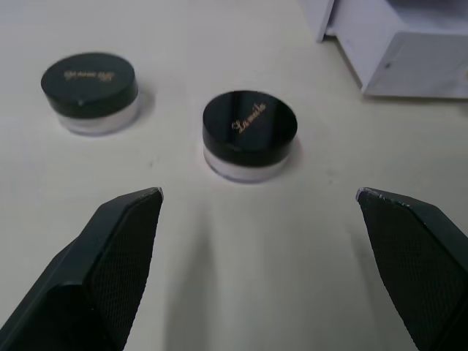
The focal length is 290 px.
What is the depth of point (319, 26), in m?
0.257
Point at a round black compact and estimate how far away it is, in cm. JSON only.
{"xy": [249, 126], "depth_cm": 16.1}
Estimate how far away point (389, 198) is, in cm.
8.3
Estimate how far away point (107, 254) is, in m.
0.061
